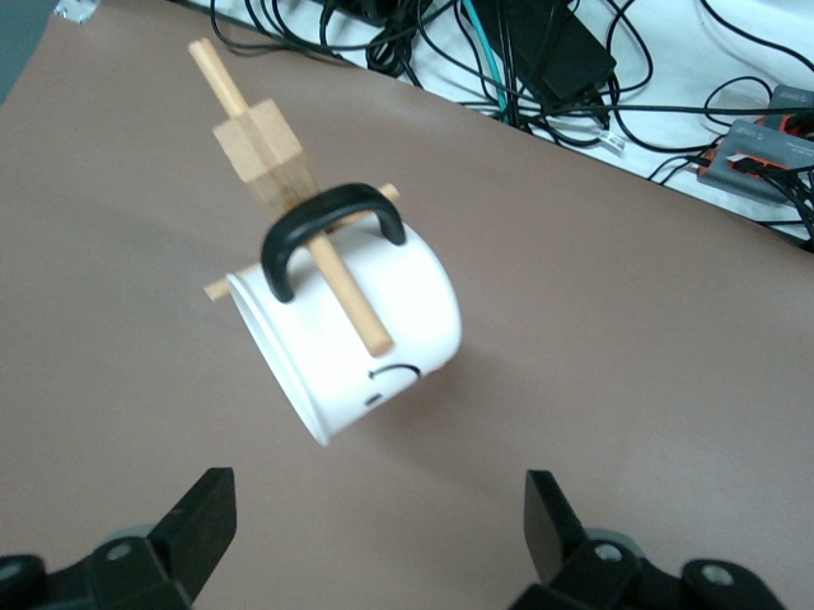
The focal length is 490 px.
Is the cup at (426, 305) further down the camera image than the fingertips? no
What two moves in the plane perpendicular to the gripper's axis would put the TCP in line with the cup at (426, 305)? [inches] right 0.7 in and up 2.3 in
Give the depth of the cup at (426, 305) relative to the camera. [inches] about 8.9 in
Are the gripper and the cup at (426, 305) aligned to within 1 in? no
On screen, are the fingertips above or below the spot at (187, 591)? above
